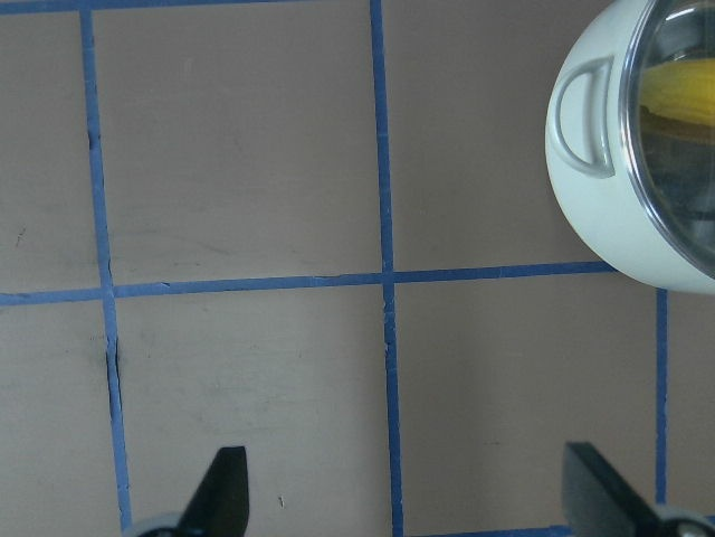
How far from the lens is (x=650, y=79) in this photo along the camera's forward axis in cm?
36.2

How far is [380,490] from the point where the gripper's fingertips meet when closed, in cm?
33.0

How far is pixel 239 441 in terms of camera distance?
453 mm

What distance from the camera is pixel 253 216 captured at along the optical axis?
1.438 ft

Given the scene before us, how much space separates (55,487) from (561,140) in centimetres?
49.6

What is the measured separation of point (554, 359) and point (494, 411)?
0.070 m

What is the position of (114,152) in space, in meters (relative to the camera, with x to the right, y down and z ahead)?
(-0.207, -0.096, 0.431)

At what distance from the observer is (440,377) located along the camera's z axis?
0.453m

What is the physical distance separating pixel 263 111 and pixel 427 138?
0.140 m

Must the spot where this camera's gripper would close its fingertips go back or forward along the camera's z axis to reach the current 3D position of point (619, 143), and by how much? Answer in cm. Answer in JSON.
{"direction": "forward", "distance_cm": 14.8}

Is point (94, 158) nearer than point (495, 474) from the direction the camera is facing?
Yes

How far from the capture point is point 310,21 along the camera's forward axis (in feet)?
1.403

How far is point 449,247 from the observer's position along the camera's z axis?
1.459ft

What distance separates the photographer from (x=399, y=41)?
1.413ft

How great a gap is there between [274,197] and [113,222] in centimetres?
13.7

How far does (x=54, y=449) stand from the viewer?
44.9 cm

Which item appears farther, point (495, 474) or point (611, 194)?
point (495, 474)

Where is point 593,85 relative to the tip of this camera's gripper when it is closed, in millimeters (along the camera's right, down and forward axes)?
(134, -173, 166)

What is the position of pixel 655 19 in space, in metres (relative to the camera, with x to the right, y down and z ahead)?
(0.172, -0.145, 0.301)

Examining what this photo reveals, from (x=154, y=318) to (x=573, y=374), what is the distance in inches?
14.48

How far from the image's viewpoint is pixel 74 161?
43.1 cm

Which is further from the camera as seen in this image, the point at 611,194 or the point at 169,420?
the point at 169,420

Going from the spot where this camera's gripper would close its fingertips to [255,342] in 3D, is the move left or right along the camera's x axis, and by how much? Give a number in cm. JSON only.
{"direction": "left", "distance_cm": 10.4}

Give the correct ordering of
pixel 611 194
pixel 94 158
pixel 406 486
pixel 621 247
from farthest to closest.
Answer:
pixel 406 486 > pixel 94 158 > pixel 621 247 > pixel 611 194

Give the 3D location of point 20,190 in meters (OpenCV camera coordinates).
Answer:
(-0.286, -0.064, 0.431)

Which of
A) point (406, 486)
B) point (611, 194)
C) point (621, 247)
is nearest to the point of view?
point (611, 194)

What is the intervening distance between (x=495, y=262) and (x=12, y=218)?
1.347ft
